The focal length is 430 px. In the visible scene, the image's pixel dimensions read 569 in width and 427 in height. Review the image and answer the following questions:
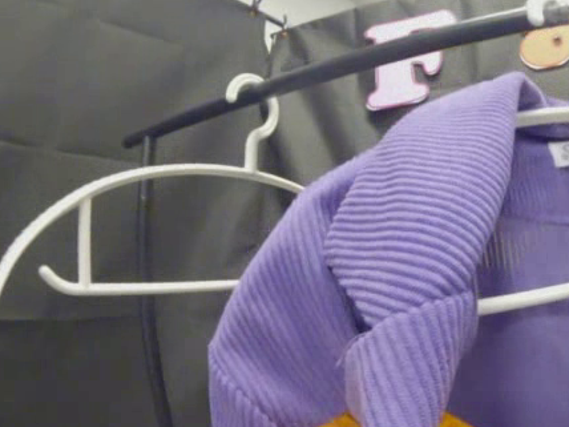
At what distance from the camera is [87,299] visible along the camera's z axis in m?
0.87

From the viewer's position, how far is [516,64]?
88.8 centimetres

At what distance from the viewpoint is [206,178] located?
1.12 metres

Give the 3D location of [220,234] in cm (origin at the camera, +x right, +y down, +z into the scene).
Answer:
(-16.8, 6.3, 108.9)

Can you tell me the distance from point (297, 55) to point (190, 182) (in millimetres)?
601

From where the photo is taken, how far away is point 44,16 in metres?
0.84

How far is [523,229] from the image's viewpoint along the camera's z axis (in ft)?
0.56

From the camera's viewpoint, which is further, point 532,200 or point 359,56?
point 359,56

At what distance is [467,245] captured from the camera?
11.4 centimetres

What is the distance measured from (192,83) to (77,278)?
676 mm

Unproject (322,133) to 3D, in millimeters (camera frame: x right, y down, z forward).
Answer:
(100, -247, 1143)

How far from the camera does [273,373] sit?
15.1cm

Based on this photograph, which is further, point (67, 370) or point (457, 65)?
point (457, 65)

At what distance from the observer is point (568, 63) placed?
2.636ft

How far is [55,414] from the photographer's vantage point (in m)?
0.75

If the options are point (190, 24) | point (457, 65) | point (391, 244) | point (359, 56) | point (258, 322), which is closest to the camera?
point (391, 244)

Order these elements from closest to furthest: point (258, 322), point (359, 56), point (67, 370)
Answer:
1. point (258, 322)
2. point (359, 56)
3. point (67, 370)

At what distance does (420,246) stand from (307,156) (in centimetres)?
104.5

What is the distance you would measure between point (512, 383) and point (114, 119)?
40.60 inches

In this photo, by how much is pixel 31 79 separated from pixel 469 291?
40.67 inches

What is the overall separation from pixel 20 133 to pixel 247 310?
89.4 centimetres

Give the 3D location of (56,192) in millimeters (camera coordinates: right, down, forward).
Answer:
(-512, -41, 852)

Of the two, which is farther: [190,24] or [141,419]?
[190,24]
